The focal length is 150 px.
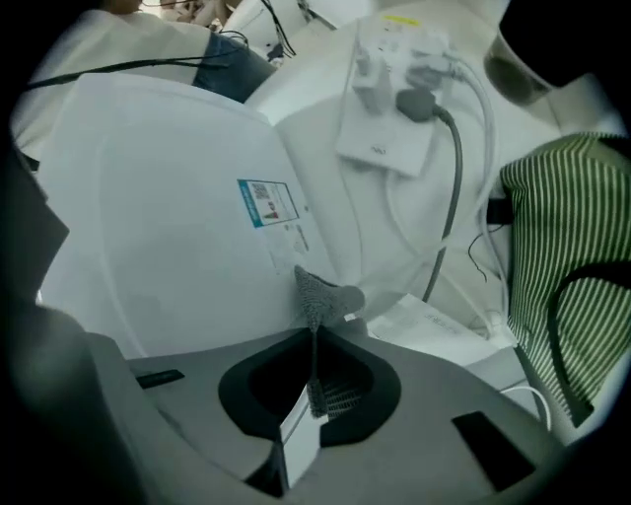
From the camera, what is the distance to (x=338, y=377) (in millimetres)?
76

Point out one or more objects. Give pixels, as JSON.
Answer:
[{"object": "microwave", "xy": [167, 196]}, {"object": "grey knit cloth", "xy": [320, 293]}, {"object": "striped bag", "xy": [562, 257]}, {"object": "power strip", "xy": [389, 108]}]
